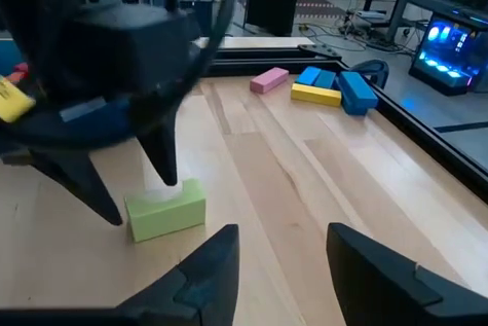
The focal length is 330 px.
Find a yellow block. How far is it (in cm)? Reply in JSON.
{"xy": [305, 93], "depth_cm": 47.9}
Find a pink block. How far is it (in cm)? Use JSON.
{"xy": [264, 82], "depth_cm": 48.8}
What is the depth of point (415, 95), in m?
2.614
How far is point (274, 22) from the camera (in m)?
3.363
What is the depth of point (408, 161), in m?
0.389
